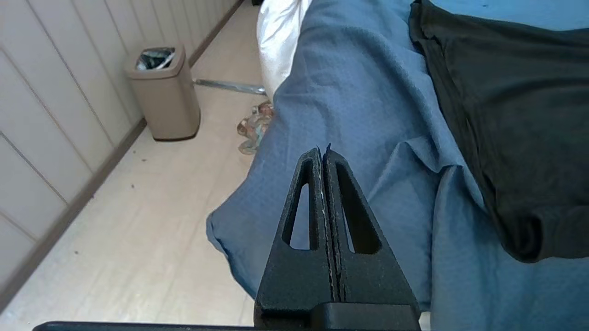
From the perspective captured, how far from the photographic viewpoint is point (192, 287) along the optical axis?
946mm

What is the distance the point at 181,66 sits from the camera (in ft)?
3.528

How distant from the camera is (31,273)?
977 millimetres

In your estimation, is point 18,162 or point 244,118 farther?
point 244,118

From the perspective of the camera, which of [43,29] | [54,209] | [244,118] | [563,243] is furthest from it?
[244,118]

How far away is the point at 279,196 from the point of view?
1.076ft

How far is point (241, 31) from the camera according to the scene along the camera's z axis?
1835 millimetres

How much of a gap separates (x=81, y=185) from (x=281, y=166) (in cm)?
106.7

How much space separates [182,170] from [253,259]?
3.076 ft

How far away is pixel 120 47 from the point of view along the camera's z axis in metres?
1.067

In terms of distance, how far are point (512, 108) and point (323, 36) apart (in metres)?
0.274

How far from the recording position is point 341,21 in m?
0.449

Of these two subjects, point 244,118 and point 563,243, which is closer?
point 563,243

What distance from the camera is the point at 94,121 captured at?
1.056 metres

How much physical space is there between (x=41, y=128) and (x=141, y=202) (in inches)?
15.38

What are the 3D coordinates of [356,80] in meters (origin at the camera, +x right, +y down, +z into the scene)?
(0.072, -0.105, 0.347)

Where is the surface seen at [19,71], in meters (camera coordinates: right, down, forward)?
(-0.712, -0.258, 0.771)

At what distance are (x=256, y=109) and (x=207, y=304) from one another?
0.843 metres

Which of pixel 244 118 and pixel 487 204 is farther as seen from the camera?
pixel 244 118

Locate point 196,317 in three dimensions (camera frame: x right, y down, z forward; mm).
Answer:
(-293, 437, 893)

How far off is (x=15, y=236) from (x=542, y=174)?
1.245 metres

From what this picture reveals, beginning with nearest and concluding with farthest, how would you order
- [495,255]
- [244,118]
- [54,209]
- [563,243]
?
[563,243]
[495,255]
[54,209]
[244,118]

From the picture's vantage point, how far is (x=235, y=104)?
56.97 inches
